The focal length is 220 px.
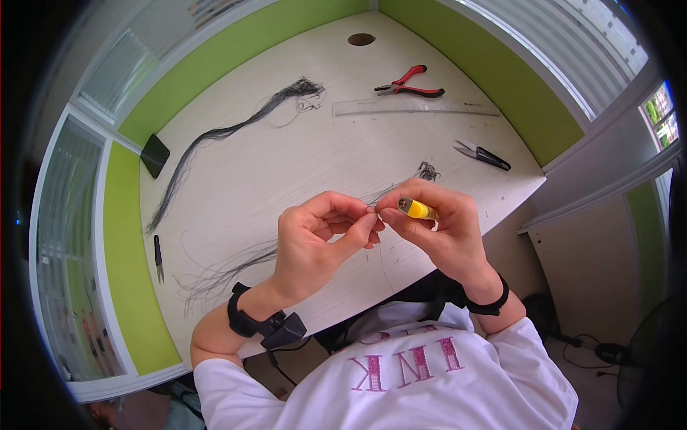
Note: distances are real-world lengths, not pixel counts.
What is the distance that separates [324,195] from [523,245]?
4.211ft

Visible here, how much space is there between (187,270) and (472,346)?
462 mm

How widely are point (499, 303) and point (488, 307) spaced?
0.64 inches

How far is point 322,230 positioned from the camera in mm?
212

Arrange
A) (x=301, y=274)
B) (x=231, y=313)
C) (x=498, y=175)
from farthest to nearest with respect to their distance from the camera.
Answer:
(x=498, y=175)
(x=231, y=313)
(x=301, y=274)

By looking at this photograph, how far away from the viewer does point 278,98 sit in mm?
360

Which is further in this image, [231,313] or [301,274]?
[231,313]

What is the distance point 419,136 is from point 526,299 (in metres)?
1.462

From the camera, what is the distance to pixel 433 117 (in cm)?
32.3

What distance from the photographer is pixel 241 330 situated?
20.2cm

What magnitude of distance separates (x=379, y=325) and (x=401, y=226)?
27.1 centimetres

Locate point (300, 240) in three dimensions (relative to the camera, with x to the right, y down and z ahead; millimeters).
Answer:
(-43, 24, 174)

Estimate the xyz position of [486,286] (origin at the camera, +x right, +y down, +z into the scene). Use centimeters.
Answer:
(13.3, 7.5, 18.1)

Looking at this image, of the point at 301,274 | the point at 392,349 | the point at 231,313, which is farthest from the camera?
the point at 392,349

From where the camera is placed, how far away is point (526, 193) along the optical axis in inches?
11.09

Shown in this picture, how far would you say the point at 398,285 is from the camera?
27.3 centimetres

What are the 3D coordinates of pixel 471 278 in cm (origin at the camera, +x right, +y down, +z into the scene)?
(10.8, 6.2, 17.4)

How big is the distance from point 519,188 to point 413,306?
0.977ft

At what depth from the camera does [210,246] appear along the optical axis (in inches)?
12.29

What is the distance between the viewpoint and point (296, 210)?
176 millimetres

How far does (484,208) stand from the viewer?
0.285 meters

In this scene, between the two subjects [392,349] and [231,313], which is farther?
[392,349]
